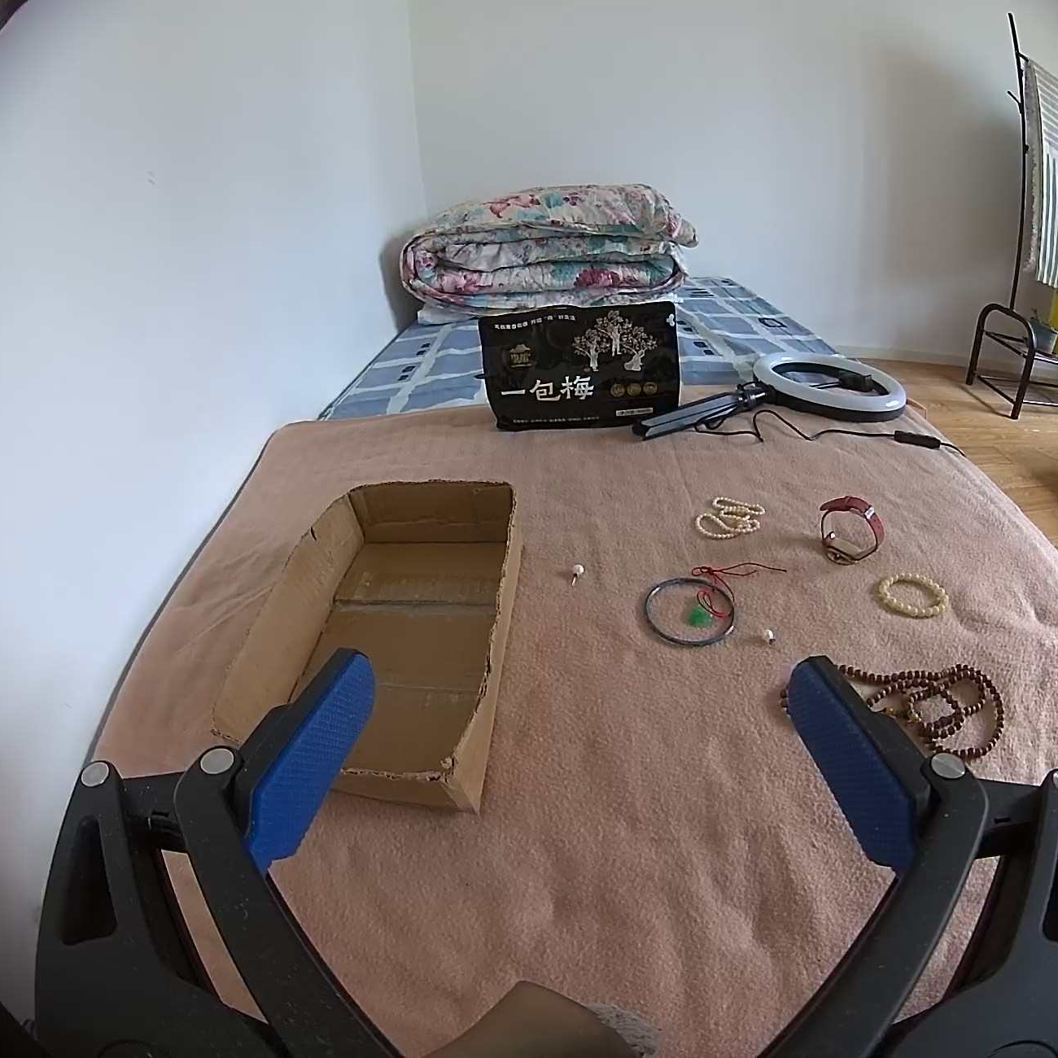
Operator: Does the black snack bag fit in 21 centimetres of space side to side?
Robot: Yes.
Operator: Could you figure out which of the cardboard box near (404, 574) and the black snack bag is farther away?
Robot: The black snack bag.
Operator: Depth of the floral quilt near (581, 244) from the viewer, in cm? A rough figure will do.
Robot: Roughly 112 centimetres.
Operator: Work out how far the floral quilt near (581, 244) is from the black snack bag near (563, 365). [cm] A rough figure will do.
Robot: Roughly 72 centimetres.
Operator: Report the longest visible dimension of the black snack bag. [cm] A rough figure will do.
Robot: Roughly 24 centimetres.
